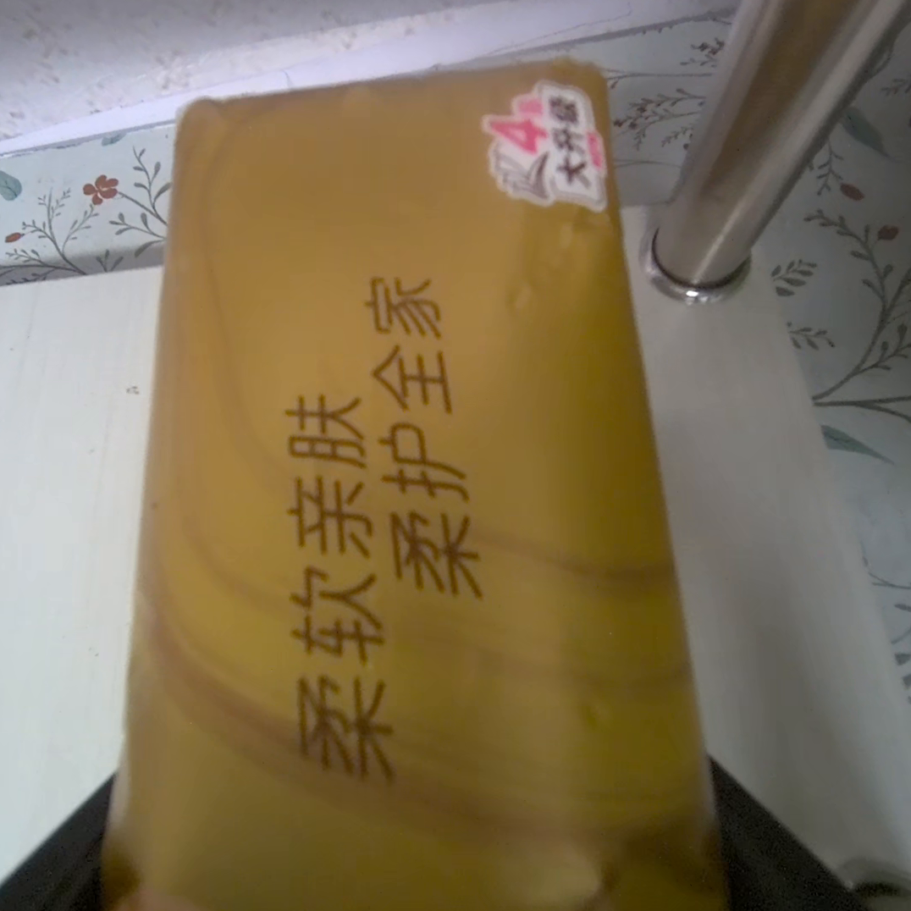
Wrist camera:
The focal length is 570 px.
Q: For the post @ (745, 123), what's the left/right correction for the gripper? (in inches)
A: 2.8 in to the right.
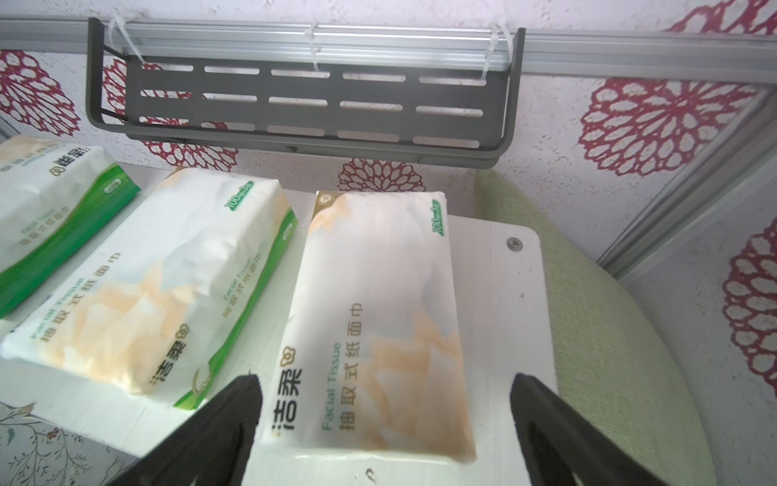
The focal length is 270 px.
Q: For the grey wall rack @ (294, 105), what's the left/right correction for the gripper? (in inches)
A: 4.4 in to the left.
